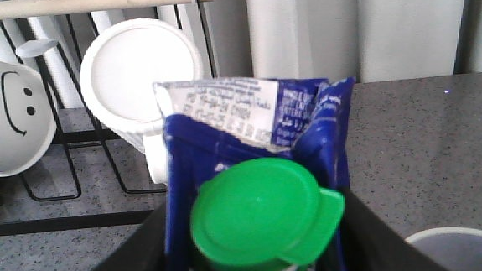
### Would the round green cap go between two walls 14 millimetres apart? Yes or no?
No.

### Give me the depth of the round green cap. Measure in millimetres. Roughly is fine.
87

